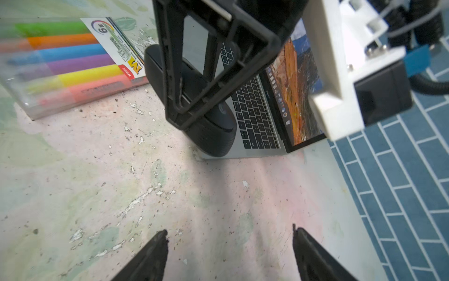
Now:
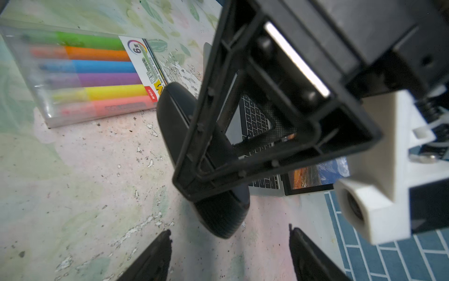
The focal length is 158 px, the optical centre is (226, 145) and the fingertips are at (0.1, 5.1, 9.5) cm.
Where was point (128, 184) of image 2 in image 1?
[122, 162]
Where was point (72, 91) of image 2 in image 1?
[45, 80]
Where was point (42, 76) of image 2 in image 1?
[12, 70]
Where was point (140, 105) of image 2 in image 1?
[119, 85]
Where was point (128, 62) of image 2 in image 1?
[96, 44]
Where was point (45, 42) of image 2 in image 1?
[6, 36]
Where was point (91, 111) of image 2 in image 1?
[68, 97]
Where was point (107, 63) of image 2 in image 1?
[74, 47]
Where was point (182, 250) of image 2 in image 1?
[187, 214]
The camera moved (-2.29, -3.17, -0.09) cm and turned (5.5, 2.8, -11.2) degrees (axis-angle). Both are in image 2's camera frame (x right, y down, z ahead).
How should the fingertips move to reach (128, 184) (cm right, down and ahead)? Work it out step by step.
In image 1: (122, 162)
Lens distortion: small
Corrected for the turn = (122, 162) rotated by (-5.5, -2.8, 11.2) degrees = (107, 156)
Shift in y = 156 - 184 = -28 px
Pixels from centre = 156 - 145 = 11 px
Depth = (focal length * move down - pixels from centre * move ahead) / shift = (158 * (-3.17) - 11 * (-0.09)) / (-28) = (-500.86 - (-0.99)) / (-28) = -499.87 / (-28) = 17.9 cm
Right of the camera: about -11.2 cm
Down from the camera: about 4.2 cm
Offset = (right, down, depth) - fingertips = (-11.2, 4.2, 17.9) - (0.1, 5.1, 9.5) = (-11.3, -0.9, 8.4) cm
Between the fingers? no
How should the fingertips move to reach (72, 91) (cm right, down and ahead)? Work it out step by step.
In image 1: (45, 80)
Lens distortion: small
Corrected for the turn = (45, 80) rotated by (-5.5, -2.8, 11.2) degrees = (50, 60)
Shift in y = 60 - 91 = -31 px
Pixels from centre = 60 - 145 = -85 px
Depth = (focal length * move down - pixels from centre * move ahead) / shift = (158 * (-3.17) - (-85) * (-0.09)) / (-31) = (-500.86 - 7.65) / (-31) = -508.51 / (-31) = 16.4 cm
Right of the camera: about -16.0 cm
Down from the camera: about -5.3 cm
Offset = (right, down, depth) - fingertips = (-16.0, -5.3, 16.4) - (0.1, 5.1, 9.5) = (-16.1, -10.4, 6.9) cm
Between the fingers? no
